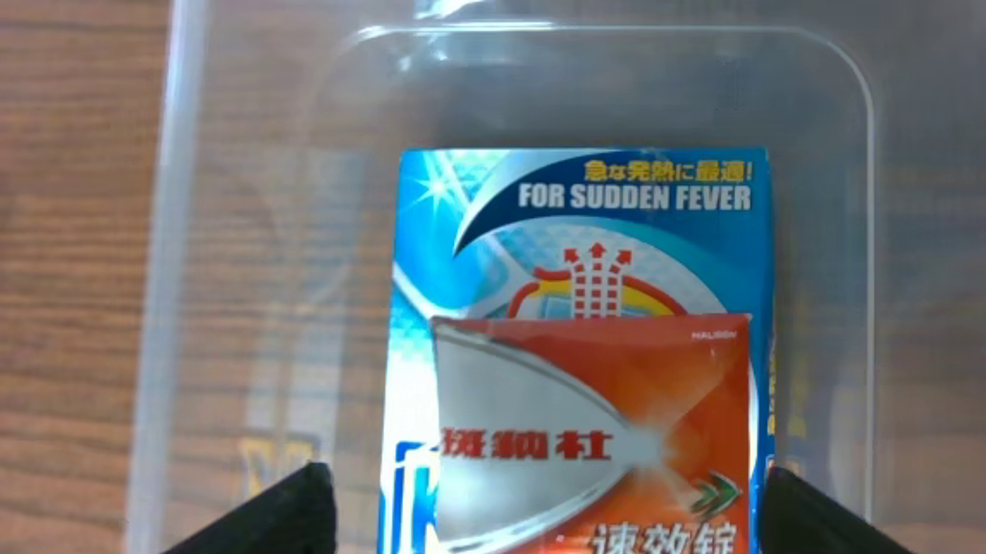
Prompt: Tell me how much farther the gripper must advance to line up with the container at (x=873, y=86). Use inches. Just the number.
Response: 4.7

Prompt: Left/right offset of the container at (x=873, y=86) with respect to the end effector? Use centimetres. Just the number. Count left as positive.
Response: -10.4

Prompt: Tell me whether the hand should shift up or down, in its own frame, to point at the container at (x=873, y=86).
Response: up

